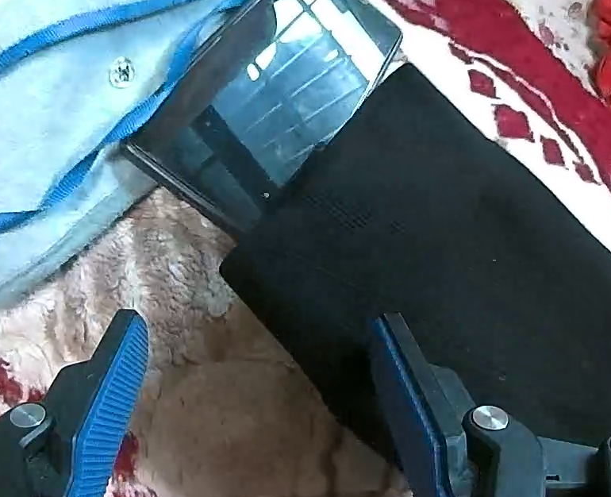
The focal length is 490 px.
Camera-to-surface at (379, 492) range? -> approx. 0.175 m
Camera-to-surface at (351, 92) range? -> approx. 0.227 m
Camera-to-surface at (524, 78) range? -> approx. 0.300 m
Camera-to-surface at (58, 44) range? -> approx. 0.142 m
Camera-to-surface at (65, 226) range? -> approx. 0.162 m
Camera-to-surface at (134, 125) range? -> approx. 0.167 m
